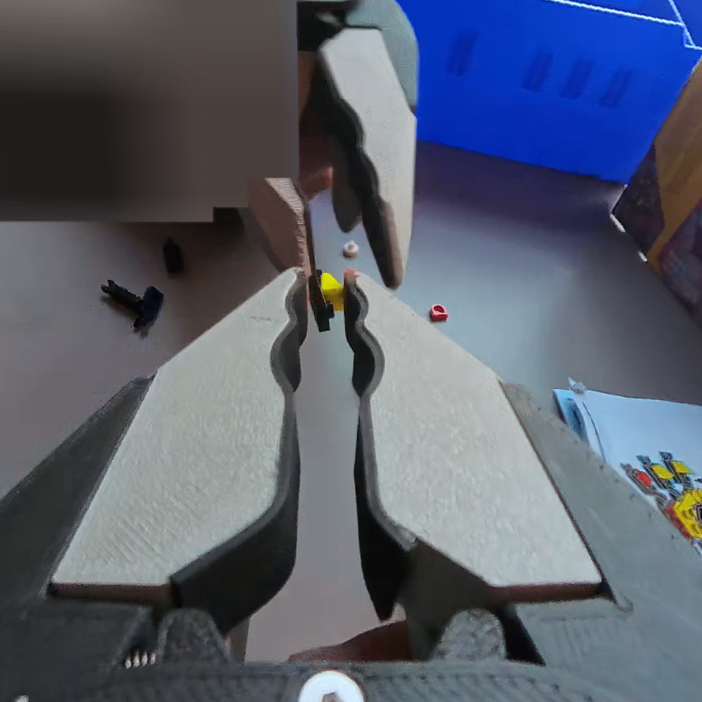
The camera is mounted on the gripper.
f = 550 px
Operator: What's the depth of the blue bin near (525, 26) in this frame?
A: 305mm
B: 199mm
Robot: A
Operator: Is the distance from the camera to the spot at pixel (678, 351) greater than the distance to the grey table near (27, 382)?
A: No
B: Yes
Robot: B
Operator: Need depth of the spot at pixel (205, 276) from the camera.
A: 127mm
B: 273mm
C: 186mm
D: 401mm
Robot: B
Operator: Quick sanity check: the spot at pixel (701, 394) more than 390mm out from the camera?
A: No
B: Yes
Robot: A
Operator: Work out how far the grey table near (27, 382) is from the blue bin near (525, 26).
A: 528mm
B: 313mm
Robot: B
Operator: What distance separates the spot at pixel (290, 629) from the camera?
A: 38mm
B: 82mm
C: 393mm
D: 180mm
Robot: D
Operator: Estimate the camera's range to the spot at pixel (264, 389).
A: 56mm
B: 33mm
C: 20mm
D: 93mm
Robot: D
